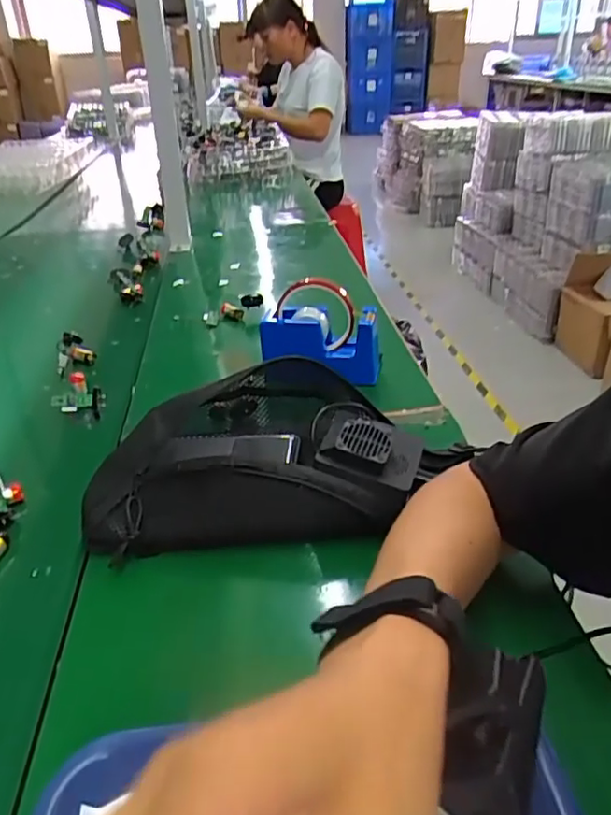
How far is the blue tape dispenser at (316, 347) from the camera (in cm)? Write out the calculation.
Edges: (261, 348), (380, 348)
Real span ≈ 13.9 cm
Apparent span = 380 − 261 = 119 px
Focal length ≈ 600 px
Distance from the camera = focal length × real span / apparent span = 600 × 13.9 / 119 = 70.1 cm
